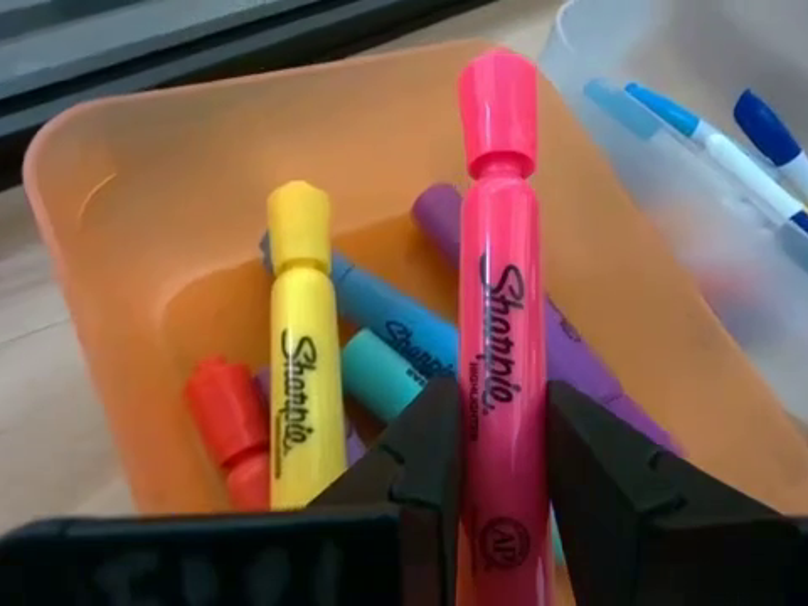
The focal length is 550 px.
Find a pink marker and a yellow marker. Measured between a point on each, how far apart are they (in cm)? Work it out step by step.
Pink marker: at (500, 295), depth ≈ 10.0 cm
Yellow marker: at (307, 384), depth ≈ 12.8 cm
Offset in the image plane ≈ 4.8 cm
Depth offset = 12.8 − 10.0 = 2.8 cm
Distance = √(offset in the image plane² + depth offset²) = √(4.8² + 2.8²) = 5.6 cm
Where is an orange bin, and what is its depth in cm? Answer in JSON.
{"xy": [157, 165], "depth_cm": 13.4}
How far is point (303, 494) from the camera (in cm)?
11.9
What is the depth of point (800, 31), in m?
0.28
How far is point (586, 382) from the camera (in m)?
0.15
